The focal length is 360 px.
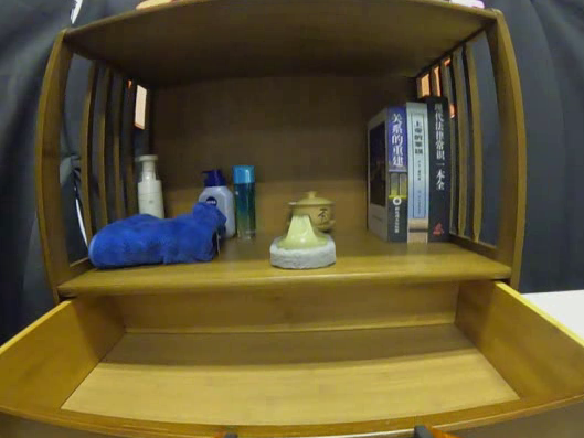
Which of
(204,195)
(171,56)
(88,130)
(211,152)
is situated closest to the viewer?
(88,130)

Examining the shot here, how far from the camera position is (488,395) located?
29.3 centimetres

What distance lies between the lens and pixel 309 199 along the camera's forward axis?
0.66m

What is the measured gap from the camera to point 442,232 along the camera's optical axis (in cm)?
54.9

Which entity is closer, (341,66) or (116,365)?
(116,365)

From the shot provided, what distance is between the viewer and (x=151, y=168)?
0.64 meters

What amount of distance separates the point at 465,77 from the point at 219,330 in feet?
1.85

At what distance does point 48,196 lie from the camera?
0.37 m

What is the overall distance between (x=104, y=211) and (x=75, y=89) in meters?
0.92

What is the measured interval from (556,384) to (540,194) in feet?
3.37

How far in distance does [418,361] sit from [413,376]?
3.7 cm

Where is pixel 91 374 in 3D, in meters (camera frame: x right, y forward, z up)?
(-0.268, 0.373, -0.210)

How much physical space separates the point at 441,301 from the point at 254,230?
360mm

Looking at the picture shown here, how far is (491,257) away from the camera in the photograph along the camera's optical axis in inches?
16.26

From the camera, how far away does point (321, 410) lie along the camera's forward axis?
11.77 inches

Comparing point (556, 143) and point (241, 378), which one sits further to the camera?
point (556, 143)

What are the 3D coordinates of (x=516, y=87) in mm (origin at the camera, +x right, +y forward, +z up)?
(251, 344, 197)

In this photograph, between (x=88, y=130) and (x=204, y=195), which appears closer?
(x=88, y=130)

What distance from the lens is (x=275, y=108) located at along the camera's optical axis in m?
0.71

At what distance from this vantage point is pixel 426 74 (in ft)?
2.15

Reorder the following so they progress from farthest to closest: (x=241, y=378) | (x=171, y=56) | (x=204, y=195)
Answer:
(x=204, y=195) → (x=171, y=56) → (x=241, y=378)

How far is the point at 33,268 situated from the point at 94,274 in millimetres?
760

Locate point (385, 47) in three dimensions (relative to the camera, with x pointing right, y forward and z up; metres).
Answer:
(0.147, 0.549, 0.351)
